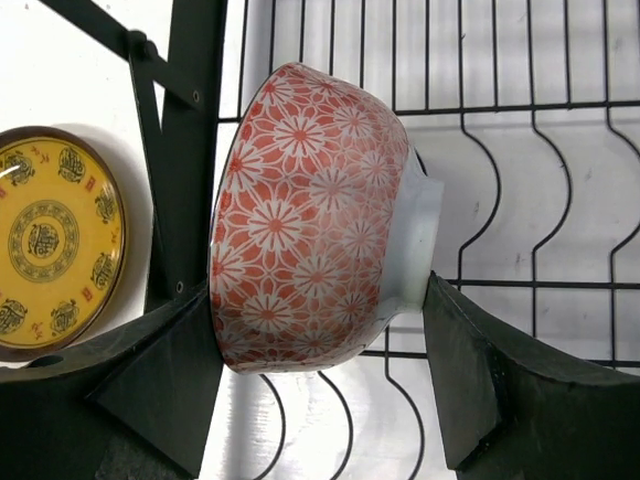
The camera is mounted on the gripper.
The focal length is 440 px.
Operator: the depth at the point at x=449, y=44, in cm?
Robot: Approx. 24.9 cm.
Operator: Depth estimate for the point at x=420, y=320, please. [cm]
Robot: Approx. 23.0 cm.
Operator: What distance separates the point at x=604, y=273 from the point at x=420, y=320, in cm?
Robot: Approx. 9.5 cm.
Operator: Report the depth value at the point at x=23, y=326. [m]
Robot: Approx. 0.293 m.
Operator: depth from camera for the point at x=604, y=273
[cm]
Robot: Approx. 21.1 cm.
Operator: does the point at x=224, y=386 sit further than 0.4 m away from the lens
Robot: No.
